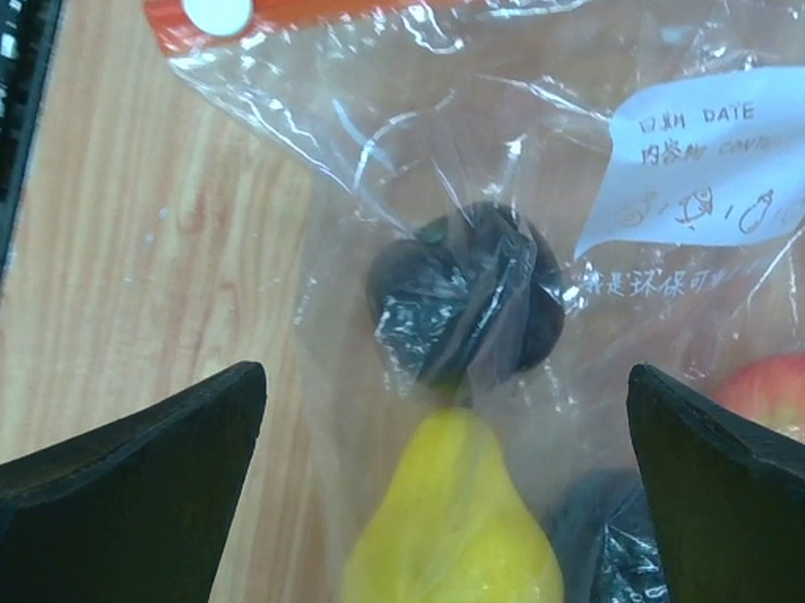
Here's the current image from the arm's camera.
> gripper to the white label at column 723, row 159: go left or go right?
right
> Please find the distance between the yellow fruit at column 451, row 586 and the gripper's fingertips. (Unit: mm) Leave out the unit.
66
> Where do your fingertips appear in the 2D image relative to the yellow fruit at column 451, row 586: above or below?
above
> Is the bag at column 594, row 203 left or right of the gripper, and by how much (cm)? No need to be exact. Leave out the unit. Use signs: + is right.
+4
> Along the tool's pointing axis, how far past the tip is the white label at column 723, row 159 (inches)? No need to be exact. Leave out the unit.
2
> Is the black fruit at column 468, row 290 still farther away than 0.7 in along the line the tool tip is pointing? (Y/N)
Y
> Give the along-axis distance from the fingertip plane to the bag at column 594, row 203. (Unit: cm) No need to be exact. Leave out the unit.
4
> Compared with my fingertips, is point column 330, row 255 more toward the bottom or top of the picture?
top
